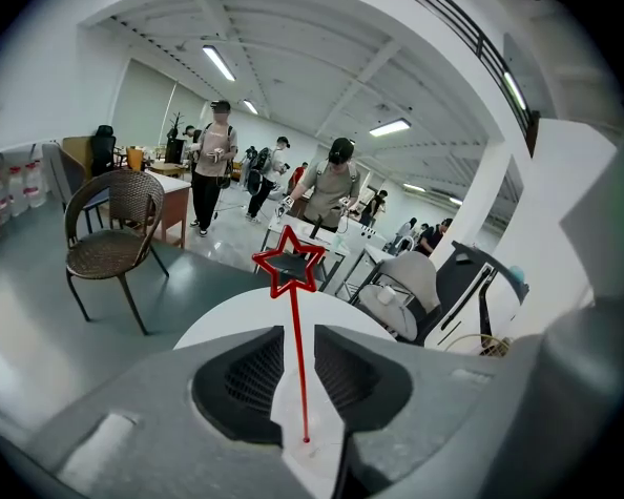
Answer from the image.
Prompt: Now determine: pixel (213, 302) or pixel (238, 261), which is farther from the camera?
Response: pixel (238, 261)

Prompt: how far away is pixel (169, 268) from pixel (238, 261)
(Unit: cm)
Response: 91.3

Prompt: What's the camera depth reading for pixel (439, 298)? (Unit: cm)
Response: 107.2

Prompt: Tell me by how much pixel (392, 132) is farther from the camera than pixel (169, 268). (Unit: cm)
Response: 208.2

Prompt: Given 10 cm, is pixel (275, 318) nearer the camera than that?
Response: no

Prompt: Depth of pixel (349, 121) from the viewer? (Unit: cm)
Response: 339.8

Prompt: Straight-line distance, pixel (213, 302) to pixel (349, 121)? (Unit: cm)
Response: 470.4

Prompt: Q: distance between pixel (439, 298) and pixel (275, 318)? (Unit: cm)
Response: 136.9

